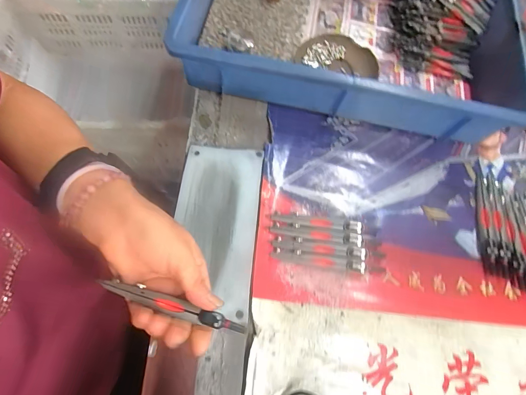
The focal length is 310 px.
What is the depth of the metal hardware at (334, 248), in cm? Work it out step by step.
Opposite edges: (270, 242), (383, 257)
True size: about 12.8 cm
Size in the image = sqrt((383 - 270)^2 + (257 - 242)^2) = 114 px
Depth = focal length * true size / size in the image = 310 * 12.8 / 114 = 34.8 cm
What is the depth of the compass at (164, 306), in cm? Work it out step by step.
Opposite edges: (100, 281), (246, 330)
True size: about 13.1 cm
Size in the image = sqrt((246 - 100)^2 + (330 - 281)^2) = 154 px
Depth = focal length * true size / size in the image = 310 * 13.1 / 154 = 26.4 cm
